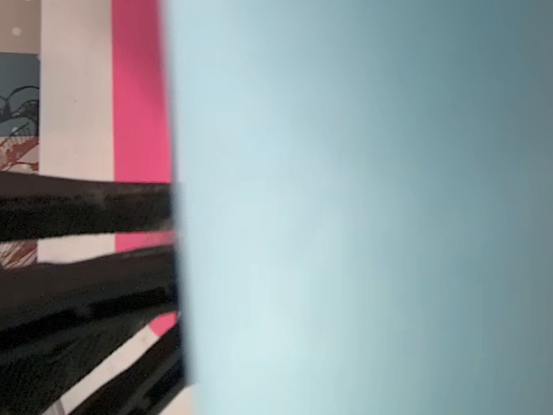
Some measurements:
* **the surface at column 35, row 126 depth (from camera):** 647 mm.
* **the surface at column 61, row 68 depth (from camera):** 460 mm.
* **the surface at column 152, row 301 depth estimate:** 95 mm.
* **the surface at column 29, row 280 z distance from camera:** 90 mm.
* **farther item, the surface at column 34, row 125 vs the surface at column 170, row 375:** The surface at column 34, row 125.
